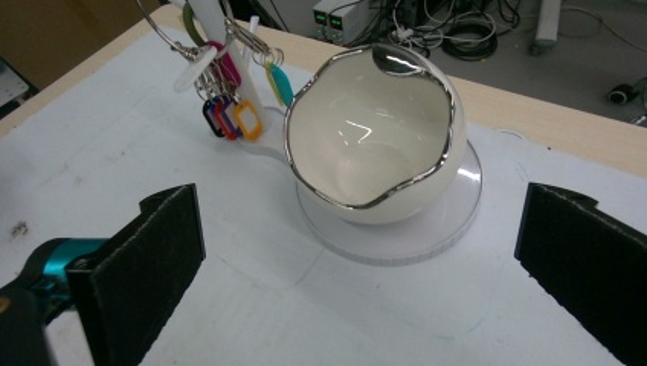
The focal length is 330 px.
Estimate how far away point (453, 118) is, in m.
0.21
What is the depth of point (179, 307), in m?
0.27
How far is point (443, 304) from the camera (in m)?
0.24
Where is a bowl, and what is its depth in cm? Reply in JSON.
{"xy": [376, 131], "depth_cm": 29.4}
